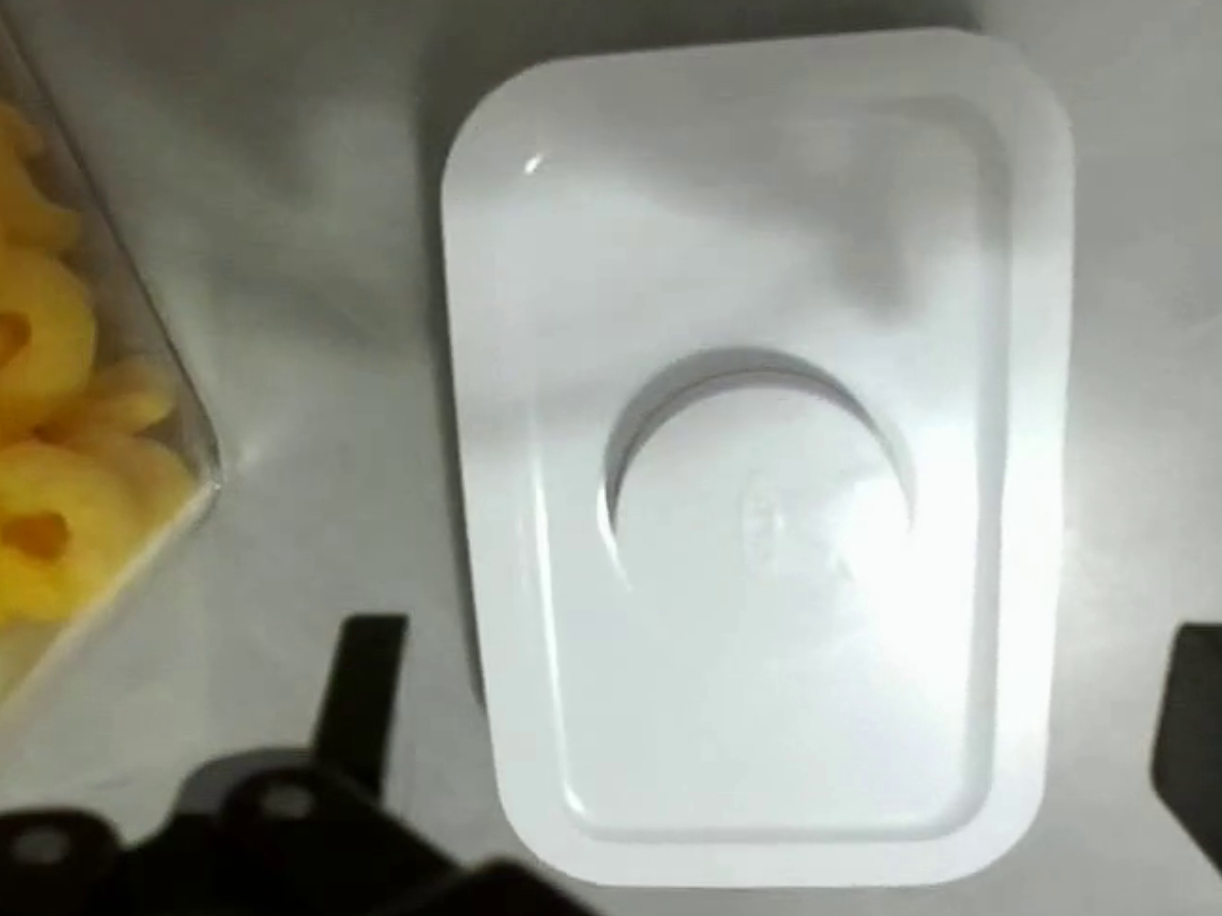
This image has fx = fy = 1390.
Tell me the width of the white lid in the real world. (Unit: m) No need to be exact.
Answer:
0.12
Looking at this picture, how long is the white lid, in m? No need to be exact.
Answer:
0.18
